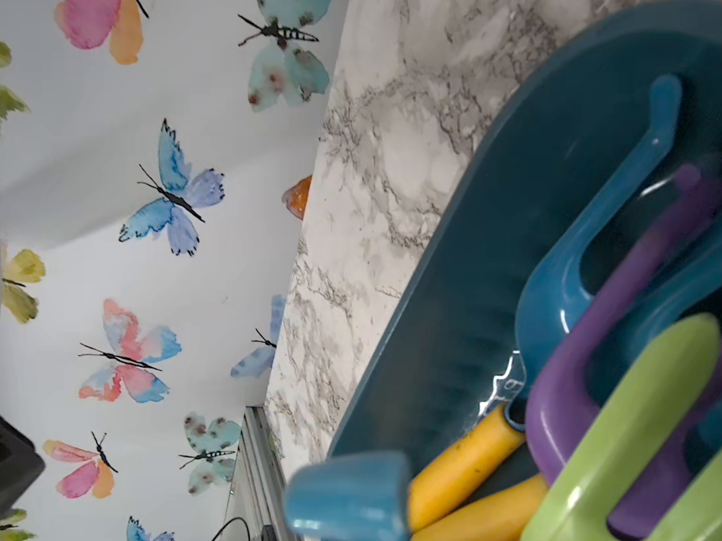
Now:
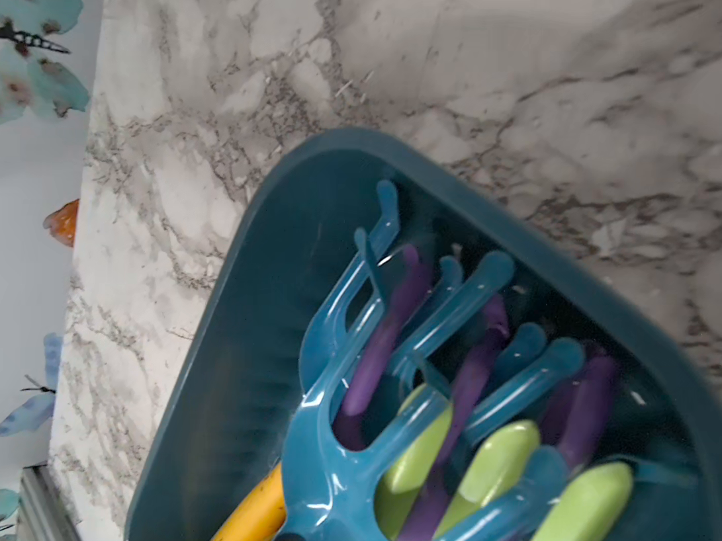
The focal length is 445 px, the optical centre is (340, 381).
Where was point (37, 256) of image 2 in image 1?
[274, 226]
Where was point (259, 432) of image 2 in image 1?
[459, 392]
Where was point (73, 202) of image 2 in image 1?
[306, 178]
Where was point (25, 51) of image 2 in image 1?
[284, 45]
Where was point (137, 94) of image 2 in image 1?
[373, 64]
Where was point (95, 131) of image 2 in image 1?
[332, 107]
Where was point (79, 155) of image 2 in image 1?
[316, 133]
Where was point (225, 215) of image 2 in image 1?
[447, 170]
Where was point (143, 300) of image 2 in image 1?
[357, 261]
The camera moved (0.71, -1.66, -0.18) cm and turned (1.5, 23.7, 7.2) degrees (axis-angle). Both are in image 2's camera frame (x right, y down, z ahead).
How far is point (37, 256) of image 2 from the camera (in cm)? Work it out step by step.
Match in image 1: (274, 226)
Lens distortion: small, but non-square pixels can throw off triangulation
Depth ≈ 50.3 cm
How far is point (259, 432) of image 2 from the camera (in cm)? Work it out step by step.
Match in image 1: (459, 392)
Lens distortion: small
With the camera's turn undone = (459, 392) rotated by (-1.5, -23.7, -7.2) degrees = (273, 400)
Disparity in y = 400 - 432 = -32 px
Pixels from centre = 400 - 381 = 19 px
Depth = (focal length · move down - pixels from centre · move ahead) / disparity = (445 · (-1.66) - 19 · (-0.18)) / (-32) = (-738.7 - (-3.42)) / (-32) = -735.28 / (-32) = 23.0 cm
